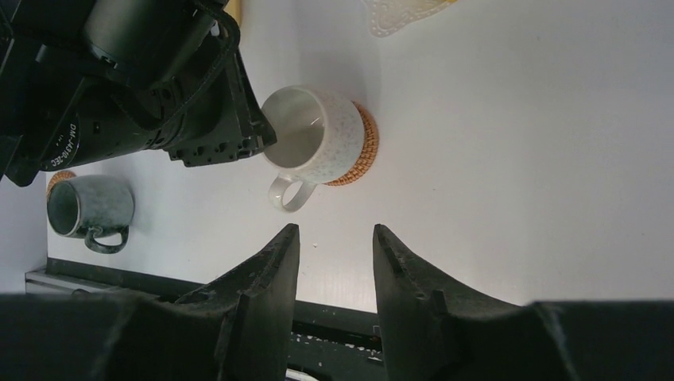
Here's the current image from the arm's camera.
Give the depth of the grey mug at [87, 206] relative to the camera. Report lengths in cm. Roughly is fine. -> approx. 47 centimeters
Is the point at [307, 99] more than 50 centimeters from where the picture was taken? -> nope
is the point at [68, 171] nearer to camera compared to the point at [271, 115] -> nope
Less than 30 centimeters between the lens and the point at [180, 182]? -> nope
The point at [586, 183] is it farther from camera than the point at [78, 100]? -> yep
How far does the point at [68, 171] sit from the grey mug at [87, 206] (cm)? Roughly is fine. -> approx. 21 centimeters
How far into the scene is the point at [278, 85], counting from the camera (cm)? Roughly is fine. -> approx. 43 centimeters
